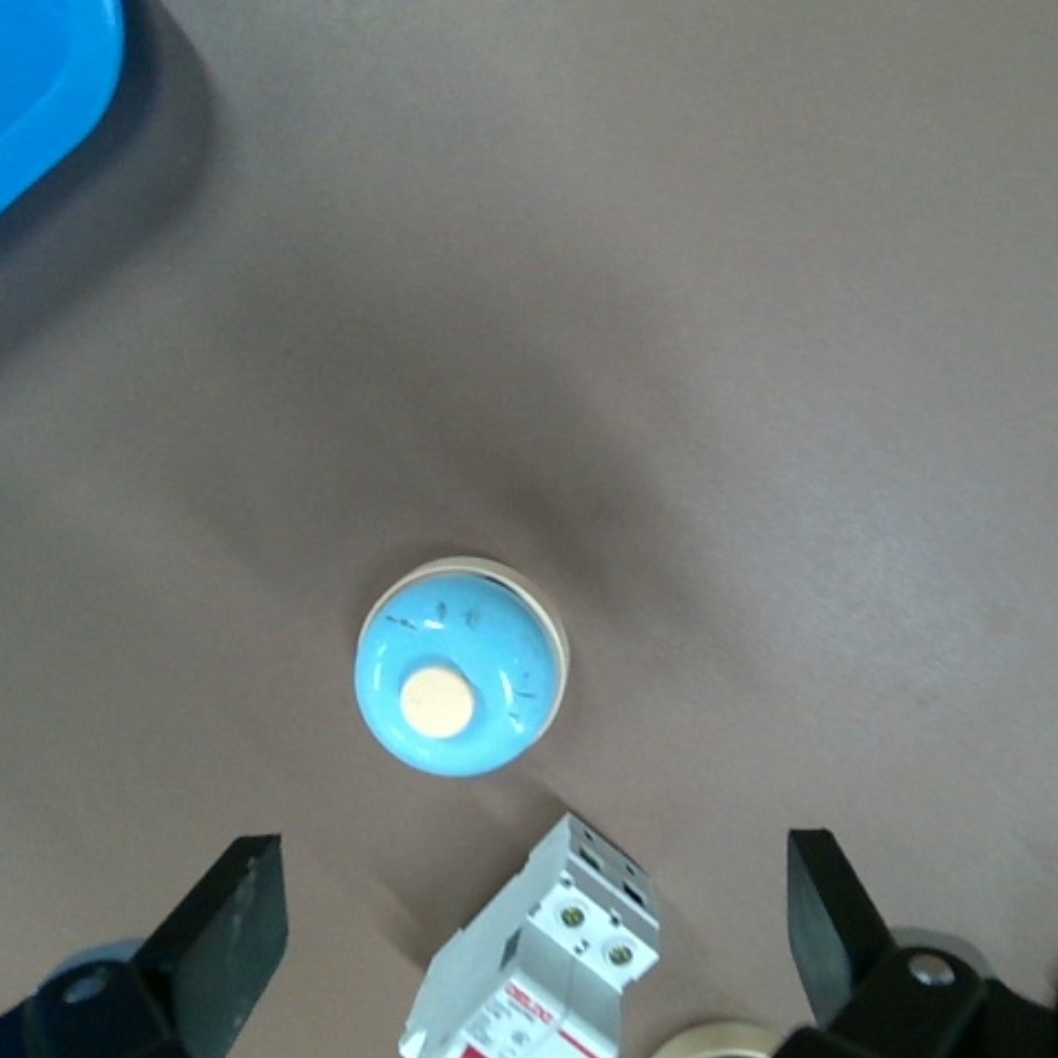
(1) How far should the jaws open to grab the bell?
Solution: That'd be about 58 mm.
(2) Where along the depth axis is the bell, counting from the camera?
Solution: The bell sits about 232 mm away.
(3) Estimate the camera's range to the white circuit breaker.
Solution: I'd say 233 mm.
